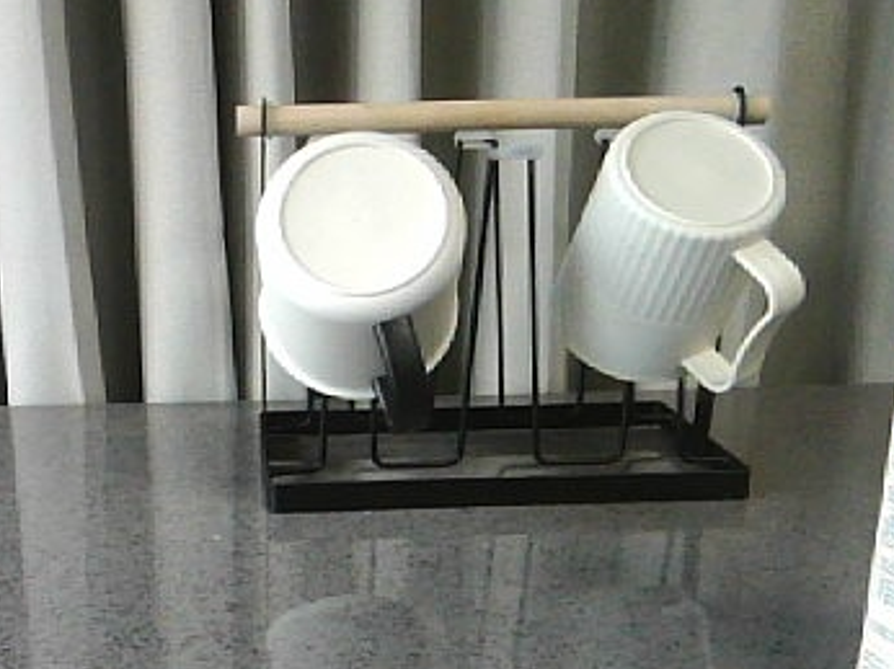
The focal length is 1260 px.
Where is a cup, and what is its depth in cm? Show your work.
Location: (667, 254)
Opposite edges: (642, 381), (743, 129)
Apparent size = √((743 - 642)² + (381 - 129)²) = 271 px
Actual size ≈ 11.7 cm
Depth = focal length × actual size / apparent size = 1260 × 11.7 / 271 = 54.4 cm
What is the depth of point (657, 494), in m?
0.59
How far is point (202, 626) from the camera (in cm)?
46.5
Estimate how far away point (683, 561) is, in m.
0.52
